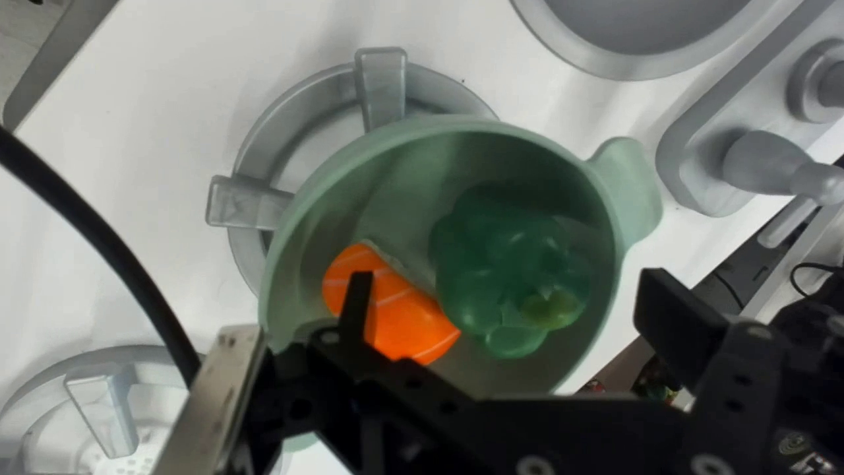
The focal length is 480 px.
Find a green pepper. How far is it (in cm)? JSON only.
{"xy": [501, 257], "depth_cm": 15.0}
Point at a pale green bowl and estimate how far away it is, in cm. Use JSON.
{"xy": [428, 125], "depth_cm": 12.8}
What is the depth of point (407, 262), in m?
0.18
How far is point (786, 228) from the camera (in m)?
0.20
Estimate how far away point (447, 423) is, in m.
0.08
